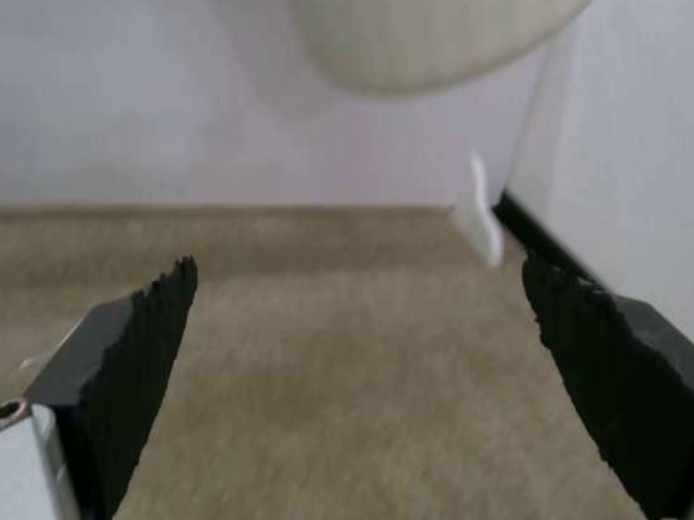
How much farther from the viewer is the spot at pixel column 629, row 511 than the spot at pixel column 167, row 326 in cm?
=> ~36 cm
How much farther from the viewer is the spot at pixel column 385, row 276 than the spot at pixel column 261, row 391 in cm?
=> ~20 cm
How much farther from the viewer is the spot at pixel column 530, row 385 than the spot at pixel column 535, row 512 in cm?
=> ~13 cm
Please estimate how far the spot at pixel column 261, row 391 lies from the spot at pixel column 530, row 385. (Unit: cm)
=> ~37 cm
